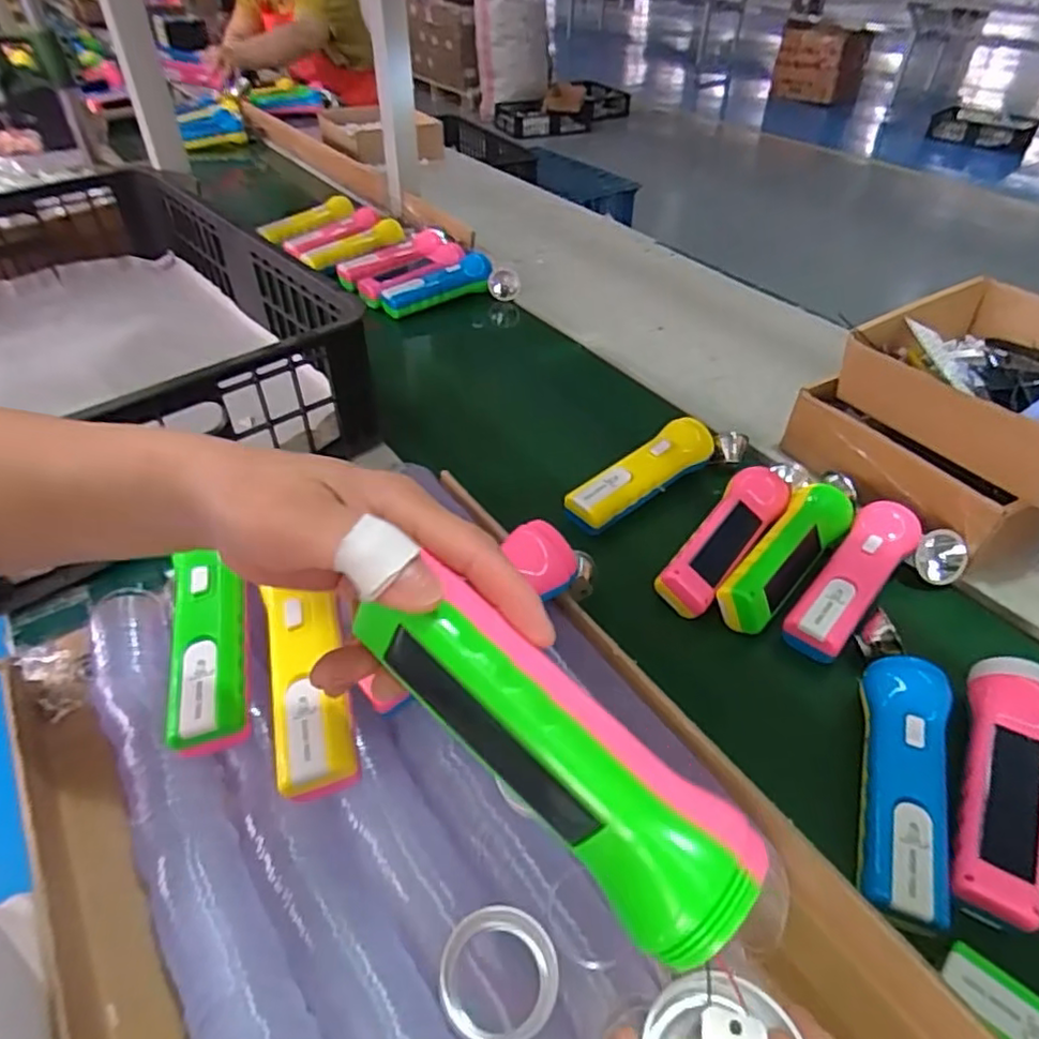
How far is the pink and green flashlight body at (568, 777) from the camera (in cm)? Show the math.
Edges: (425, 556), (750, 909)
True span ≈ 16.3 cm
Span in pixels = sqrt((750 - 425)^2 + (909 - 556)^2) = 480 px
Focal length ≈ 660 px
Distance from the camera = focal length * true span / span in pixels = 660 * 16.3 / 480 = 22.4 cm
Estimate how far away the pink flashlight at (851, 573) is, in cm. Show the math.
Edges: (904, 506), (801, 653)
True span ≈ 14.1 cm
Span in pixels = sqrt((904 - 801)^2 + (653 - 506)^2) = 179 px
Distance from the camera = focal length * true span / span in pixels = 660 * 14.1 / 179 = 52.0 cm
